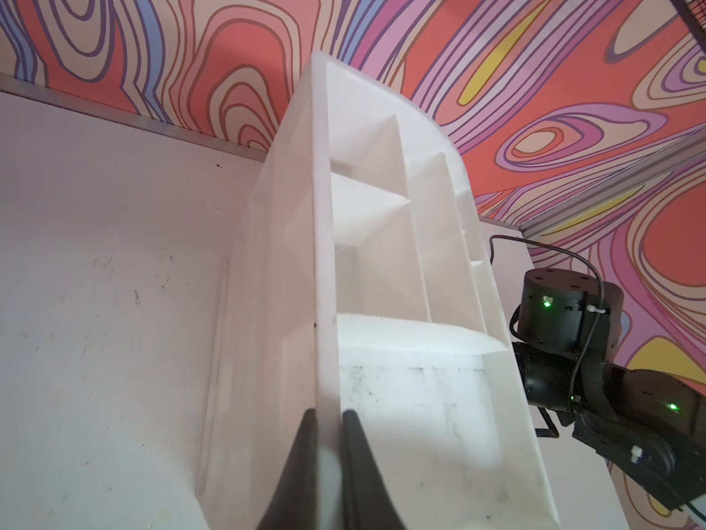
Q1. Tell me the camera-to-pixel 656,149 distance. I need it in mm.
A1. 632 mm

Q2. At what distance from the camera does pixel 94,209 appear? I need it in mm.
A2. 297 mm

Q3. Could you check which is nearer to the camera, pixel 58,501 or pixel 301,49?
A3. Pixel 58,501

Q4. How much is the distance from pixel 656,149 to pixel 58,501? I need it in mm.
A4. 1002 mm

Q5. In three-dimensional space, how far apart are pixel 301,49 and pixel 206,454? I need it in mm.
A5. 428 mm

